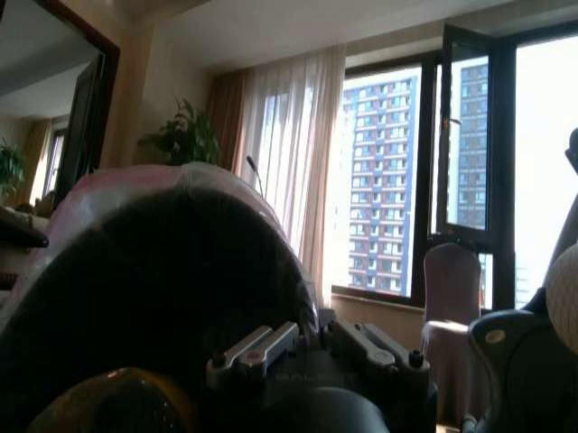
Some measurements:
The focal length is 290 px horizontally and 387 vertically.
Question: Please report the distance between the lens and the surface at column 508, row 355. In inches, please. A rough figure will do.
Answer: around 54 in

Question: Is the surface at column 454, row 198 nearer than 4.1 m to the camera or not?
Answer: yes

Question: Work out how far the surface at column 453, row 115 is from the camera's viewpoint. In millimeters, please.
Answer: around 2418 mm

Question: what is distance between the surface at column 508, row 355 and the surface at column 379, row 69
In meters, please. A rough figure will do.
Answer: around 2.33 m

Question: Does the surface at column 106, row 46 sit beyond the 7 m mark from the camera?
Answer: no

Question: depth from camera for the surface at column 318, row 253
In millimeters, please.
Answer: around 2741 mm

